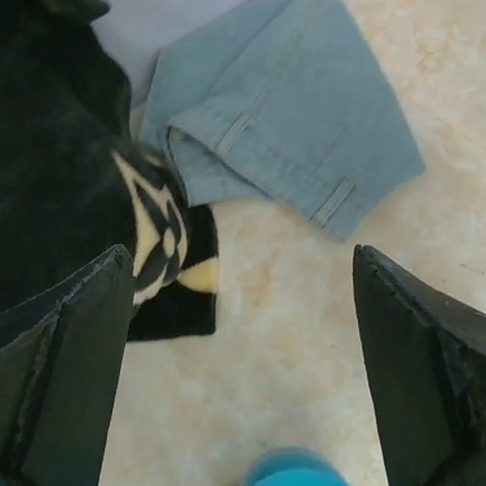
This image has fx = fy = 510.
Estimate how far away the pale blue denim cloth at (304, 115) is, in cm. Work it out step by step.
Real span ≈ 24.7 cm
Edges: (182, 183), (382, 72)
Apparent span = √((382 - 182)² + (183 - 72)²) = 229 px
Distance from the camera = focal length · real span / apparent span = 510 · 24.7 / 229 = 55.0 cm
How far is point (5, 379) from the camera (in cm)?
7.0
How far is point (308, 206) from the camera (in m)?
0.50
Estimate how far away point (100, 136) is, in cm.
38.8
